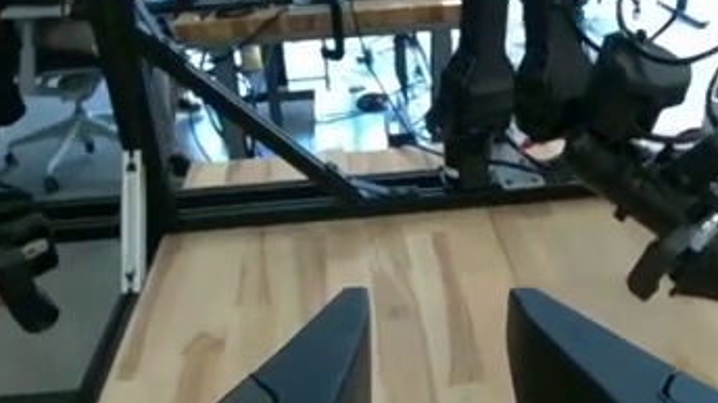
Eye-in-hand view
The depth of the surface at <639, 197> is 53 centimetres.
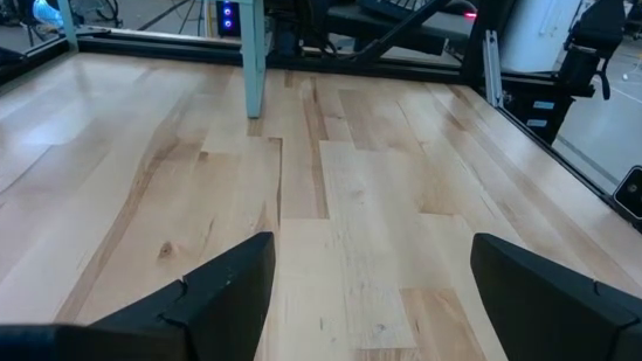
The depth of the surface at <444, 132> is 47 centimetres.
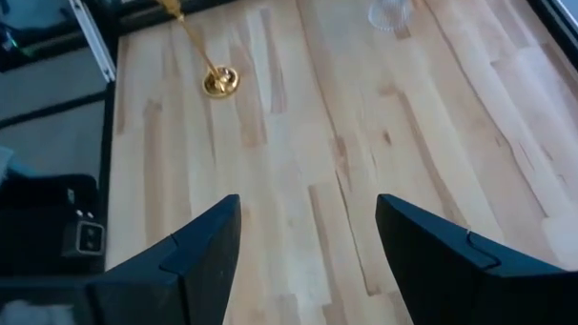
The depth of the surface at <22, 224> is 50 centimetres.
